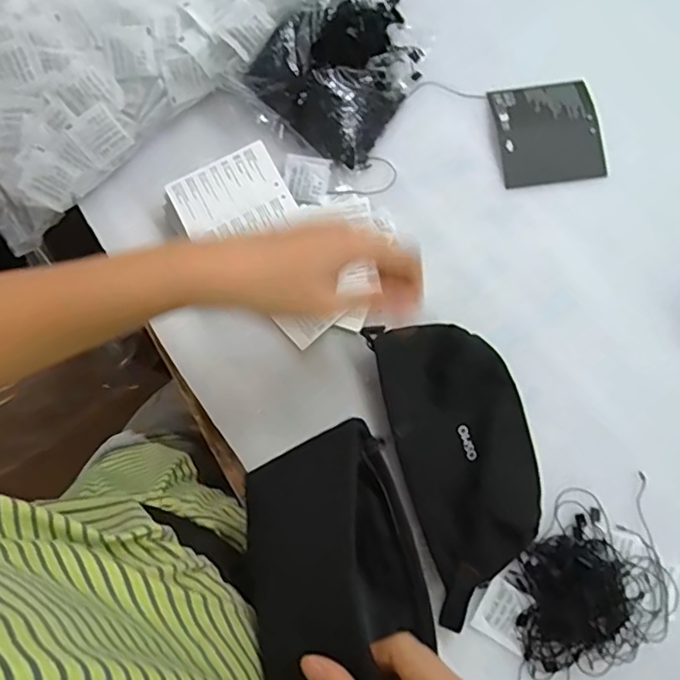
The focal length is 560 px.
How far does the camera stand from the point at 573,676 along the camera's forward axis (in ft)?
1.33

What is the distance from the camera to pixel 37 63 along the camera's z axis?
460mm

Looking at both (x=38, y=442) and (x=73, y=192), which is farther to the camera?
(x=38, y=442)

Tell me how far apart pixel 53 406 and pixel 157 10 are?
1.633ft

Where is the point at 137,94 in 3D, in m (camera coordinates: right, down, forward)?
(-0.171, -0.207, 0.476)

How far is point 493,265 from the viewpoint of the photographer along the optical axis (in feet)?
1.61

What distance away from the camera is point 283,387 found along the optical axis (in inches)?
17.96

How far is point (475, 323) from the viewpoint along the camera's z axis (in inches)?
19.11

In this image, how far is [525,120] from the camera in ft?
1.66

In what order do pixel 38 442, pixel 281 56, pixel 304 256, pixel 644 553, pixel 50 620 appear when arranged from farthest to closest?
pixel 38 442 → pixel 281 56 → pixel 644 553 → pixel 304 256 → pixel 50 620

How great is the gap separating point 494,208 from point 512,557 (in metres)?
0.29

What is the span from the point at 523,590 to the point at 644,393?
18.3 cm

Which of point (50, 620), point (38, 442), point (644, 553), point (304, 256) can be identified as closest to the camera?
point (50, 620)

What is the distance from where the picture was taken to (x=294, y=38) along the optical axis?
478mm

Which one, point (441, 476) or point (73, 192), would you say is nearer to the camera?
point (441, 476)

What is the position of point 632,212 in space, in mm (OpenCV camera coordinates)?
(255, -111, 491)

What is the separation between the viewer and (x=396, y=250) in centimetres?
34.1

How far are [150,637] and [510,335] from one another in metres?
0.35

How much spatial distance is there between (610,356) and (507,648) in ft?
0.78

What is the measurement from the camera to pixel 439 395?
1.410ft

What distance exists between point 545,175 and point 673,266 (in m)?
0.13

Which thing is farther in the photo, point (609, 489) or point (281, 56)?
point (281, 56)

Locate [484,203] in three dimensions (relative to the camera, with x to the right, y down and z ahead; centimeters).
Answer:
(12.6, -12.0, 49.4)
